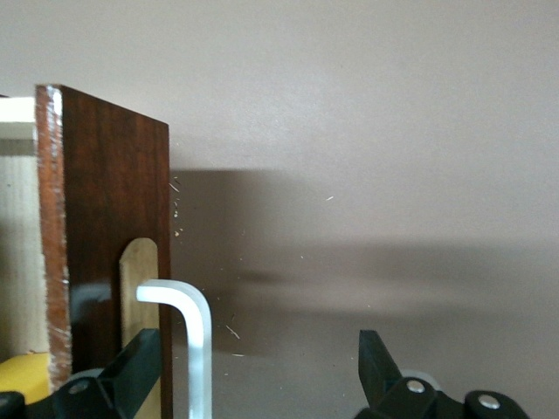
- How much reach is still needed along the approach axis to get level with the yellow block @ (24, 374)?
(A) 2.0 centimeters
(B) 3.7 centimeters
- B
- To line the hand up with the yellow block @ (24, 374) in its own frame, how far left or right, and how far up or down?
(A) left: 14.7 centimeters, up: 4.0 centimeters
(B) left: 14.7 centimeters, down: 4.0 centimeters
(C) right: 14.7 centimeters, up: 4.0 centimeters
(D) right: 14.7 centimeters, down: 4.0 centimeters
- B
